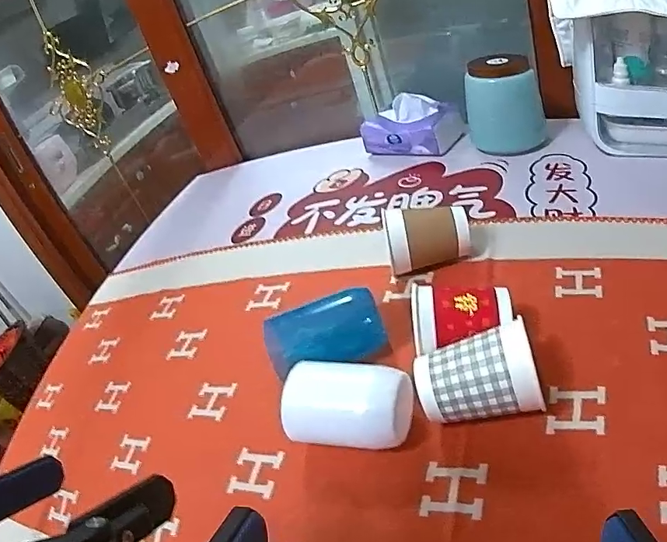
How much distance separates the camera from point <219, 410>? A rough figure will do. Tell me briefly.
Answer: About 47 centimetres from the camera.
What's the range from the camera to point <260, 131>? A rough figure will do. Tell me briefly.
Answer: Point <260, 131> sits about 99 centimetres away.
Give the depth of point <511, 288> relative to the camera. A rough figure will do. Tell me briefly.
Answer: That's 45 centimetres.
